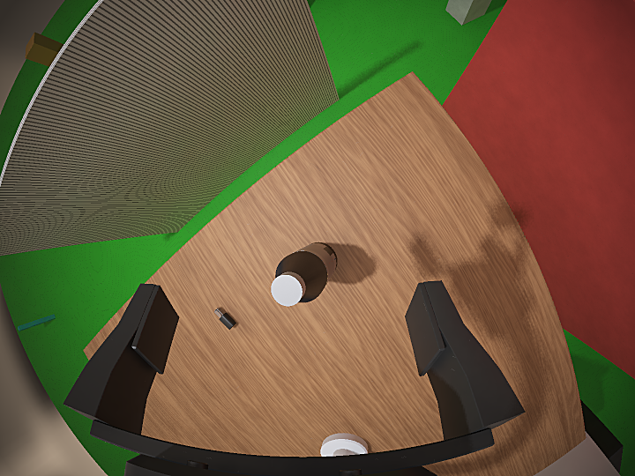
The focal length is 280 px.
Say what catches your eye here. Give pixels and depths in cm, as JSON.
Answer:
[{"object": "bottle", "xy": [303, 274], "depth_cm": 27.1}, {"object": "plug", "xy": [225, 318], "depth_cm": 43.5}]

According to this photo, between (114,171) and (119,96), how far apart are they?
26.7cm

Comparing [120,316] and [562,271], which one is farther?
[562,271]

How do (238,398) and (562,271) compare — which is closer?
(238,398)

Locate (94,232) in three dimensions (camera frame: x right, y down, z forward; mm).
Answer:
(-794, -20, 781)

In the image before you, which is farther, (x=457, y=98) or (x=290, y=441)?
(x=457, y=98)

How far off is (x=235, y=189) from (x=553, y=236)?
4.187 feet

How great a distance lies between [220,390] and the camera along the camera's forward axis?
0.472 metres

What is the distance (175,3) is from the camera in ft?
1.069

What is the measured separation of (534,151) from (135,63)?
34.08 inches

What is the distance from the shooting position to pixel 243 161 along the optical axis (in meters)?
1.165

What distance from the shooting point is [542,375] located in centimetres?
35.4

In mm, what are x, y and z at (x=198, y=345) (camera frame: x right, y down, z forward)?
(-223, 203, 469)

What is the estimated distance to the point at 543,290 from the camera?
34.8 cm

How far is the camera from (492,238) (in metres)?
0.361

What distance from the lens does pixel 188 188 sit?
1035 mm

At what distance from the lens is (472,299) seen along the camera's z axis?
374 mm

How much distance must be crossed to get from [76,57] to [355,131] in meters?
0.502
